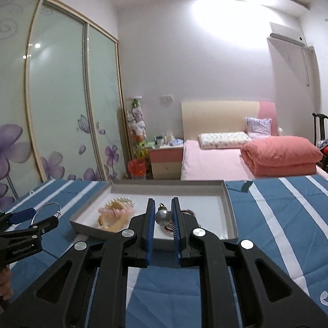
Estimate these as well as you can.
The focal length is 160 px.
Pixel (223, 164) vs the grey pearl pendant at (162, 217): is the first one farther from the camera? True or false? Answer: true
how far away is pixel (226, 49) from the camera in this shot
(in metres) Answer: 1.71m
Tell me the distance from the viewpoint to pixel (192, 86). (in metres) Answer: 2.02m
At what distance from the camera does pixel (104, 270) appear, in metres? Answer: 0.05m
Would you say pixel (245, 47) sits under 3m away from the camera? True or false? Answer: true
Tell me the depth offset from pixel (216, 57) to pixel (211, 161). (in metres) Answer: -0.36m
